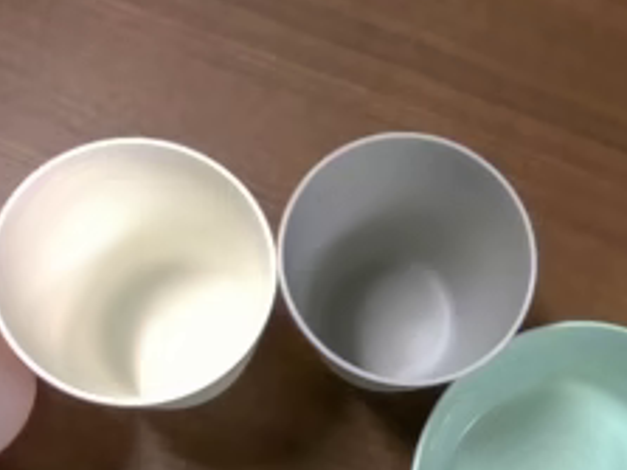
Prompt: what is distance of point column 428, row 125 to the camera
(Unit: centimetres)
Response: 37.6

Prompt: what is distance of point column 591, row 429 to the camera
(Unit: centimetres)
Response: 33.3

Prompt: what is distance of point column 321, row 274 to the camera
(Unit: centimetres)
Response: 33.3

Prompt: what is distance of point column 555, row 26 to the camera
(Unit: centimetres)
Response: 39.1

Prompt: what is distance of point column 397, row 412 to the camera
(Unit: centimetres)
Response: 33.7

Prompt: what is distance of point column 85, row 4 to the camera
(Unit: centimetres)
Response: 39.2

